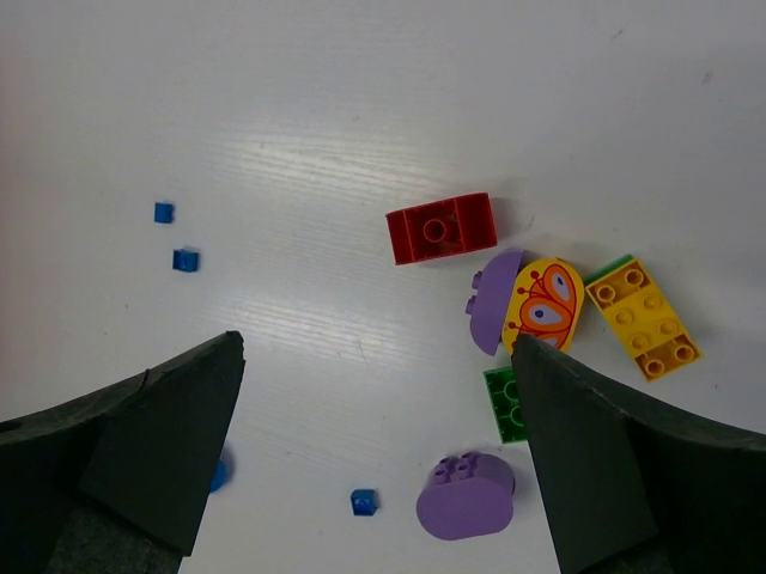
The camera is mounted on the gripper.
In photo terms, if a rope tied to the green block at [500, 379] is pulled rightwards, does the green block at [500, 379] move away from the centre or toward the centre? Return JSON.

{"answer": "away from the centre"}

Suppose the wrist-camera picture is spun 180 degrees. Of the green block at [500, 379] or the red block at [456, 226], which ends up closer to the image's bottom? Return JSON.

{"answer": "the red block"}

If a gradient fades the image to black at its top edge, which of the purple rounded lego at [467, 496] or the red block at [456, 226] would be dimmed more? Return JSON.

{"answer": "the red block"}

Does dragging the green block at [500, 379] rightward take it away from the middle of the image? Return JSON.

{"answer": "yes"}

